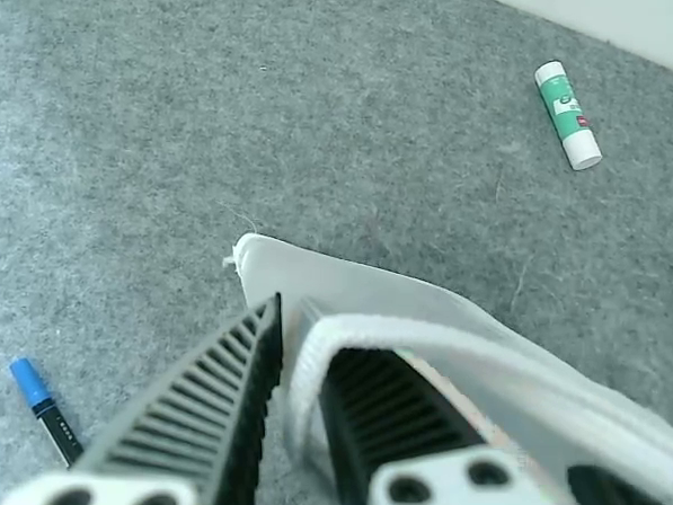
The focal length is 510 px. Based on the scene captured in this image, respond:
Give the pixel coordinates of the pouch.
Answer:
[375, 290]

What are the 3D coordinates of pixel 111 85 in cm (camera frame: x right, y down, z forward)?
(-15.8, -11.8, 36.1)

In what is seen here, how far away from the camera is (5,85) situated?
35.0cm

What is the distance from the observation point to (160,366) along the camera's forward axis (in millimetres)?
294

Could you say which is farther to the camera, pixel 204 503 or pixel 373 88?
pixel 373 88

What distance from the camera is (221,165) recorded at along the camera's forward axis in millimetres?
349

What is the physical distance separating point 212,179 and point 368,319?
25.5 centimetres

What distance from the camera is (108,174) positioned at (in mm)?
335

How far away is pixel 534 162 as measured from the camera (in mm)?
391

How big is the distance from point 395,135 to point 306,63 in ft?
0.29

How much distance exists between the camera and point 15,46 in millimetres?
363

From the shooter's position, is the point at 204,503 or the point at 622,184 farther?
the point at 622,184

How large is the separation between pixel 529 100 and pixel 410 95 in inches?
3.96

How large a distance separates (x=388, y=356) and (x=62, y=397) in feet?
0.79

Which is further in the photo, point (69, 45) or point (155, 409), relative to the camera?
point (69, 45)

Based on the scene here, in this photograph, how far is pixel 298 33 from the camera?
0.40 m

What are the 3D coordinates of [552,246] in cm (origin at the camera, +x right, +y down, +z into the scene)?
(15.6, -0.4, 36.6)

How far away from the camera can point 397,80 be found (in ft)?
1.32
